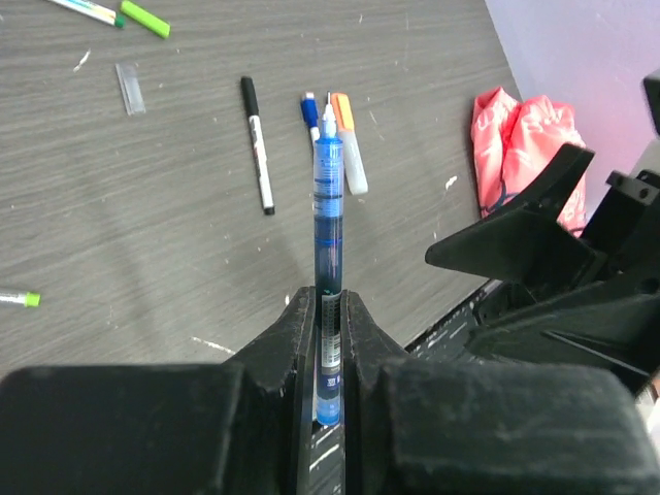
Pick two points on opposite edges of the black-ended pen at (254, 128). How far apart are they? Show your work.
Physical size ≈ 14.2 cm
Edge pixels: (245, 76), (271, 215)
Size in pixels = √((271 − 245)² + (215 − 76)²) = 141 px
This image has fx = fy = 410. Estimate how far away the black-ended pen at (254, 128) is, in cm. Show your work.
Distance from the camera = focal length × physical size / size in pixels = 410 × 14.2 / 141 = 41.3 cm
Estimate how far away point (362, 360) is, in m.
0.08
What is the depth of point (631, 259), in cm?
20.9
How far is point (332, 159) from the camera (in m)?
0.13
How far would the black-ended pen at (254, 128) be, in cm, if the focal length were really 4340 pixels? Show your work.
Distance from the camera = focal length × physical size / size in pixels = 4340 × 14.2 / 141 = 437.1 cm
